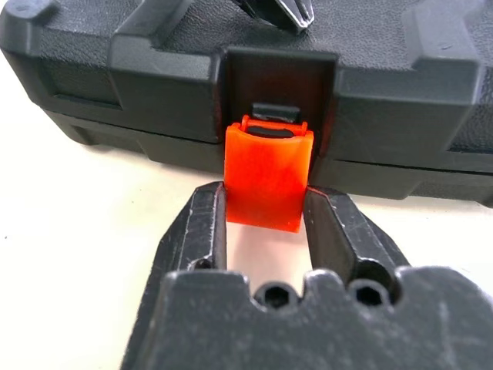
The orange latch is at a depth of 10 centimeters.
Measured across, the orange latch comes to 3 centimeters.
